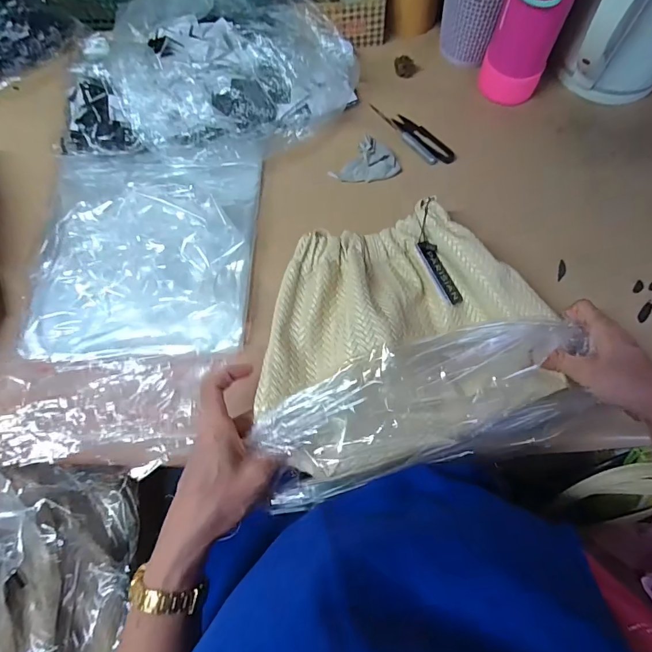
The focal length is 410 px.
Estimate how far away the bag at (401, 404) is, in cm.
35.8
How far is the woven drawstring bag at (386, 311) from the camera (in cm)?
38.9
